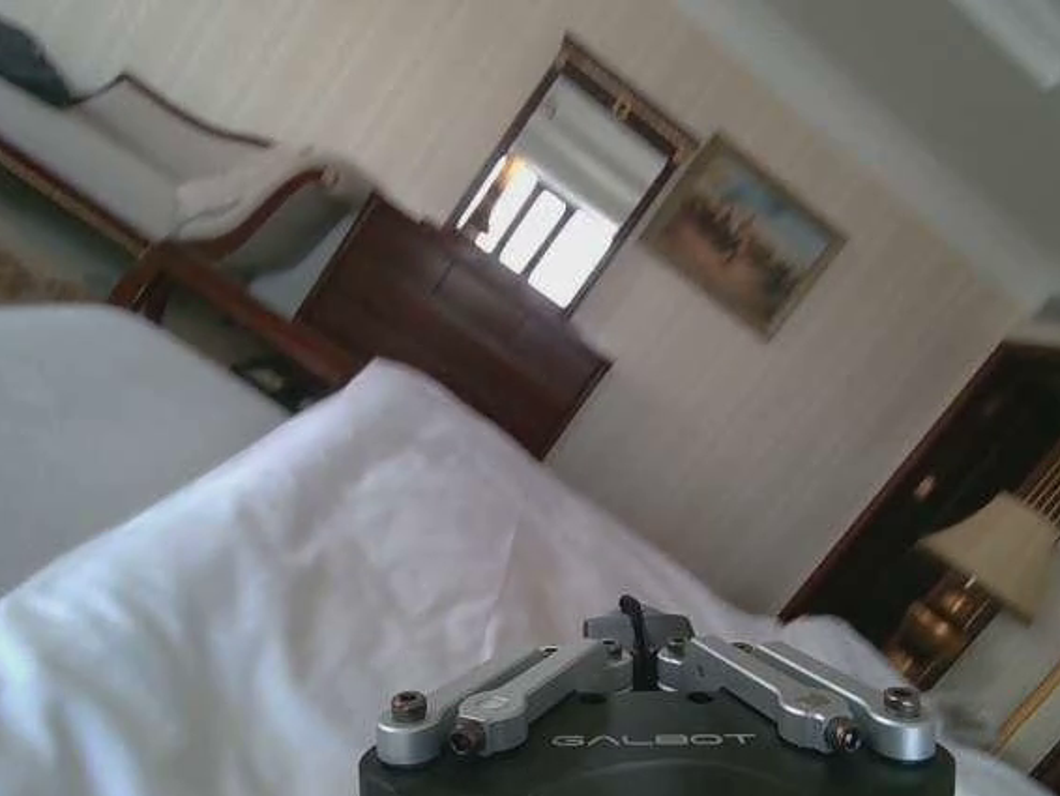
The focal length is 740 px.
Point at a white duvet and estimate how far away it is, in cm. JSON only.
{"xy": [195, 673], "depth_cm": 46.3}
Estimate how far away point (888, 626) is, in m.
3.498
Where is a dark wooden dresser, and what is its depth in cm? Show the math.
Pixel: (407, 291)
Edges: (335, 253), (584, 397)
Span in the image = √((584 − 335)² + (397 − 253)²) = 288 px
Physical span ≈ 114.8 cm
Distance = focal length × physical span / span in the image = 740 × 114.8 / 288 = 295.0 cm
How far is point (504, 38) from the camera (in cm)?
319.7
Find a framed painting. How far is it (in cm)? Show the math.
Pixel: (751, 244)
Edges: (678, 184), (807, 289)
Span in the image = √((807 − 678)² + (289 − 184)²) = 166 px
Physical span ≈ 79.4 cm
Distance = focal length × physical span / span in the image = 740 × 79.4 / 166 = 354.0 cm
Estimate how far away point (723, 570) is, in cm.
382.5
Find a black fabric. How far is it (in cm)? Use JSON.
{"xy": [40, 79], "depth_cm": 269.0}
